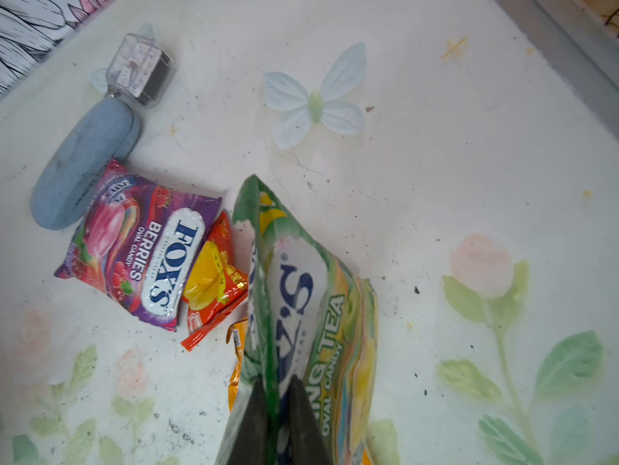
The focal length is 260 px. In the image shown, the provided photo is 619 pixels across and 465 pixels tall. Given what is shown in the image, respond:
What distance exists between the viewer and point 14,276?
0.931 ft

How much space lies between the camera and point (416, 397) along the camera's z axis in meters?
0.21

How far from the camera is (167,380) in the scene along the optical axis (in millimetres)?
234

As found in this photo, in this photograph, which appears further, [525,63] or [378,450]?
[525,63]

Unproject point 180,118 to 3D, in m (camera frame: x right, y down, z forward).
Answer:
(-0.147, -0.120, 0.283)

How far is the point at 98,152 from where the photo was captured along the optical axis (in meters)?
0.26

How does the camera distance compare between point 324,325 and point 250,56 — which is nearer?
point 324,325

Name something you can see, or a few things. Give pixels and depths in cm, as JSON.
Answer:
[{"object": "green tea-candy packet", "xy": [310, 305], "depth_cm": 9.4}]

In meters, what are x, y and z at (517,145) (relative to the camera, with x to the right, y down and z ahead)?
(0.160, -0.063, 0.230)

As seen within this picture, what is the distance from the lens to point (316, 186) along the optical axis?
0.25m

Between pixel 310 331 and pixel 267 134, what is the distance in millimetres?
217

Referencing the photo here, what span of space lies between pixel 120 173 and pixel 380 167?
0.839 ft

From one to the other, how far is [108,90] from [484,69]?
1.309ft

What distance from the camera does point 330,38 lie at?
272 millimetres

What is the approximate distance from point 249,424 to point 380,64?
284 millimetres

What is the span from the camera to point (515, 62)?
242 millimetres

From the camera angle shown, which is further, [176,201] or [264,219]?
[176,201]

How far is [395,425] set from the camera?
0.669 feet
